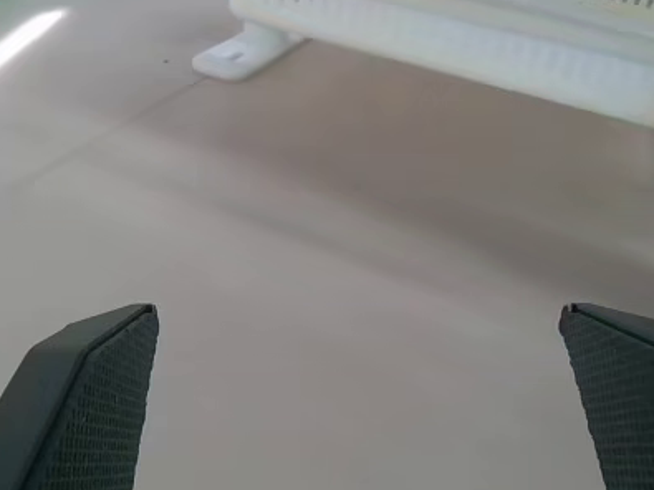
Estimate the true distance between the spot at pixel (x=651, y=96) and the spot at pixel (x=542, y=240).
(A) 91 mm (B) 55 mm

A

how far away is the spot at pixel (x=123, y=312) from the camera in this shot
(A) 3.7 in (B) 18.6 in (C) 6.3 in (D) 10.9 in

A

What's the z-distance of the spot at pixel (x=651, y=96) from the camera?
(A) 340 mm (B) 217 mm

A

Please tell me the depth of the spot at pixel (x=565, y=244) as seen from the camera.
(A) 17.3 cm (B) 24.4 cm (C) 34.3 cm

C

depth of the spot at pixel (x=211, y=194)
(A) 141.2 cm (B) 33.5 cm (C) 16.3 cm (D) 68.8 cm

B

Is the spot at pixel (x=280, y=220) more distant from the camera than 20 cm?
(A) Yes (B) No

A

